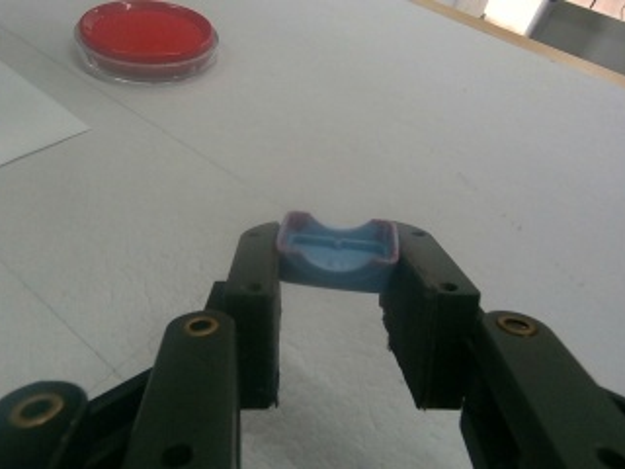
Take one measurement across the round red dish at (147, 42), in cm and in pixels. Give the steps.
True size ~ 7.5 cm
Opposite edges: (77, 40), (215, 40)
Size in pixels = 215 - 77 = 138 px
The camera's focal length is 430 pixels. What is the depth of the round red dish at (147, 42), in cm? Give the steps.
Depth = focal length * true size / size in pixels = 430 * 7.5 / 138 = 23.4 cm
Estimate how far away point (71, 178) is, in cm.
17.6
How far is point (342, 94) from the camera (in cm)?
25.5
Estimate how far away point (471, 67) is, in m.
0.310
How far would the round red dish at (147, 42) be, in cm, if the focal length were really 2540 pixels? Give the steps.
Depth = focal length * true size / size in pixels = 2540 * 7.5 / 138 = 138.0 cm
